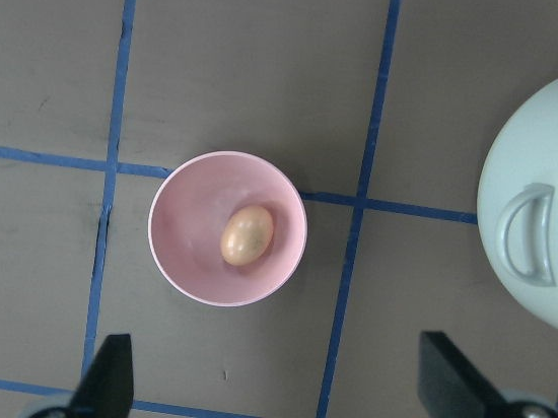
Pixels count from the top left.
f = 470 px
Compute the lateral displacement of the egg from the center of the fingertips. Tell me briefly. About 0.002 m to the left.
What is the depth gap between the gripper fingertips and the egg, along the approach direction only? Tell me briefly. Still 0.252 m.
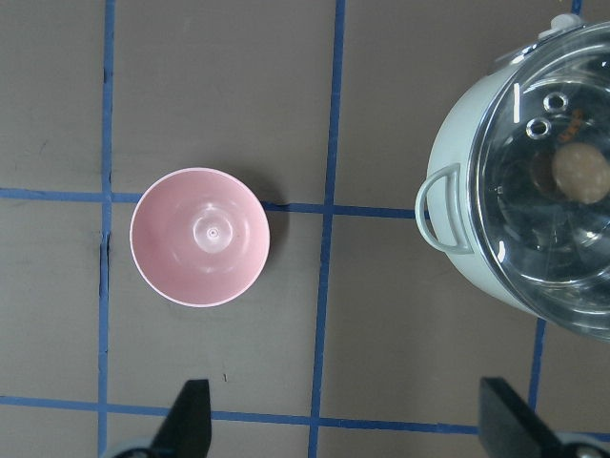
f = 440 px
Compute the lateral displacement of the brown egg from the center of the fingertips. Tell me briefly. About 0.245 m to the right.
What is the depth gap between the gripper fingertips and the brown egg, along the approach direction only? Tell me briefly. Still 0.263 m.
